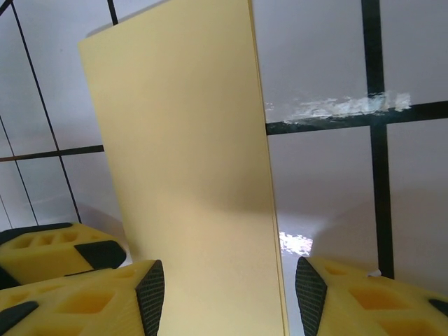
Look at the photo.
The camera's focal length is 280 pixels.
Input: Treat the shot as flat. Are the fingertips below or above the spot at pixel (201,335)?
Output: The fingertips appear above the spot at pixel (201,335) in the shot.
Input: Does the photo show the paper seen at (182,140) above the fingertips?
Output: Yes.
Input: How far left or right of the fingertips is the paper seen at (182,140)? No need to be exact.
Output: Probably 2 centimeters to the left.
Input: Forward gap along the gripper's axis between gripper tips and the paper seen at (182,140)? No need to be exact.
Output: About 4 centimeters, forward only.
